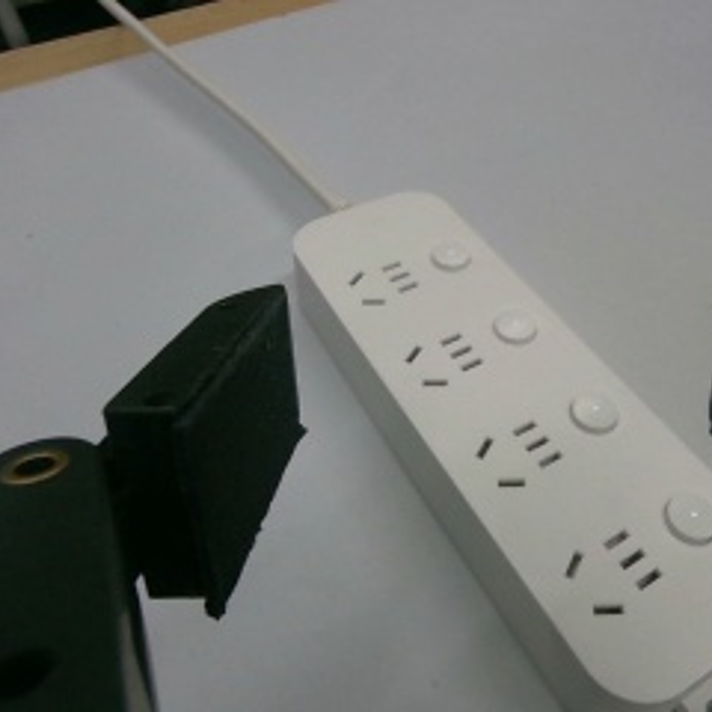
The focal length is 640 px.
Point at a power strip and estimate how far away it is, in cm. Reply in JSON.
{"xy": [633, 571], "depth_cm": 16.5}
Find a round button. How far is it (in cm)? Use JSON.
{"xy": [692, 520], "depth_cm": 17.3}
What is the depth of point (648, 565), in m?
0.17
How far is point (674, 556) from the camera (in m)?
0.17
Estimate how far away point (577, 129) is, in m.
0.37
